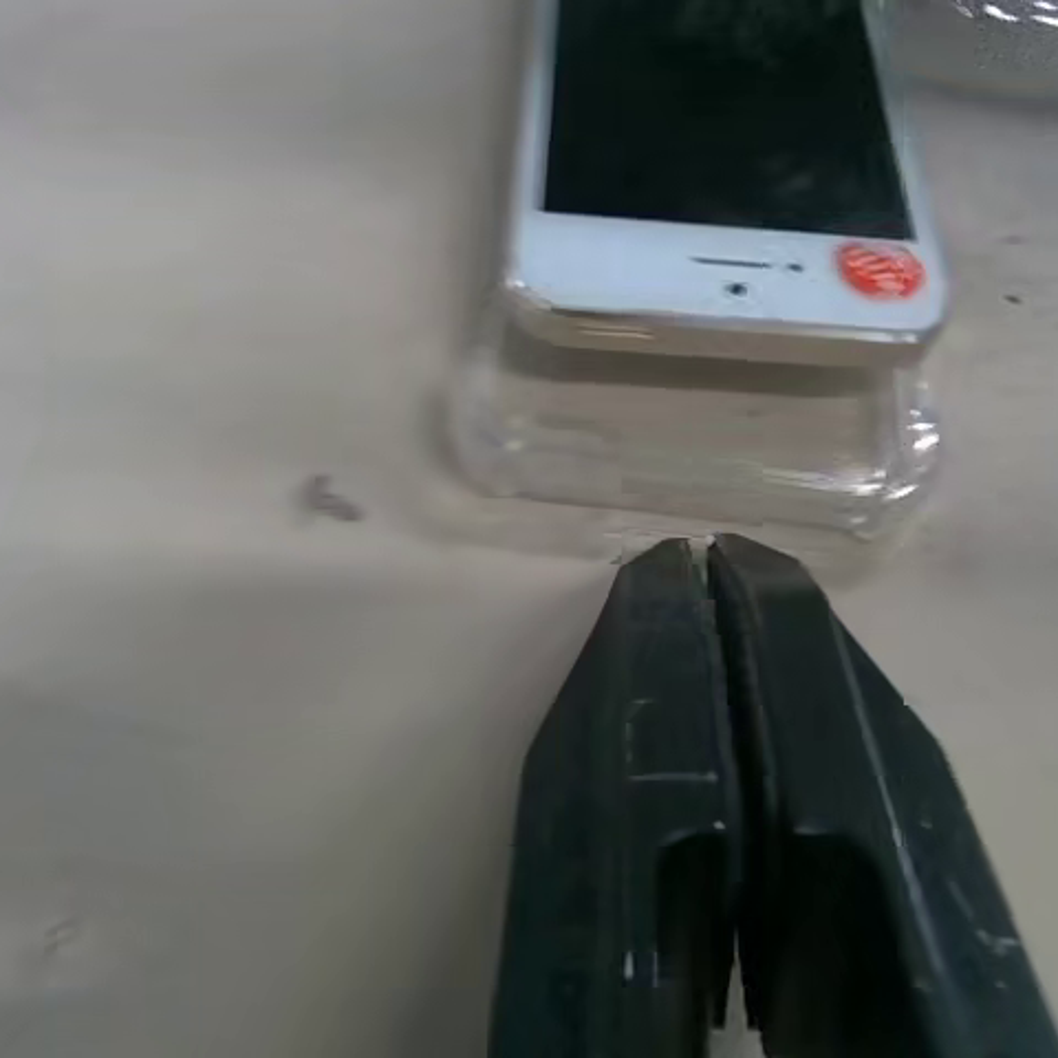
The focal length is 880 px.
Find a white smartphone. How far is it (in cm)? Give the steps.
Position in the image: (717, 199)
Endpoints: (514, 182), (920, 182)
Size in pixels = 920 - 514 = 406 px
Physical size ≈ 5.7 cm
Distance from the camera = focal length × physical size / size in pixels = 880 × 5.7 / 406 = 12.4 cm
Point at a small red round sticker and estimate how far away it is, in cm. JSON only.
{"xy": [889, 274], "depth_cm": 11.2}
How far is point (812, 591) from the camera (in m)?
0.08
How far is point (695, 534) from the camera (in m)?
0.11
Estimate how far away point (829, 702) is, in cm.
6.5
